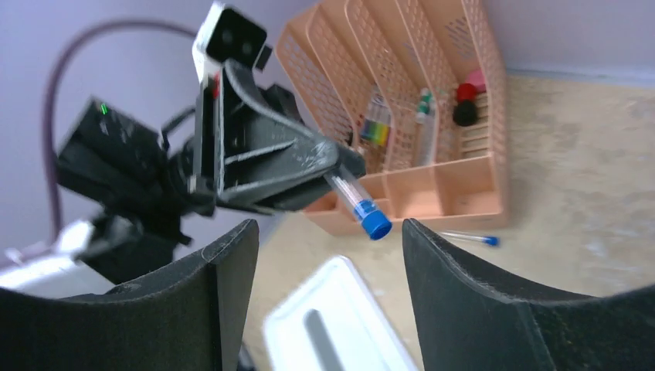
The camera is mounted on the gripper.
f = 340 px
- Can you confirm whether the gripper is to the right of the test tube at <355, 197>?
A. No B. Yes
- A.
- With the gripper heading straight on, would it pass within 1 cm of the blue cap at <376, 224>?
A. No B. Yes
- A.
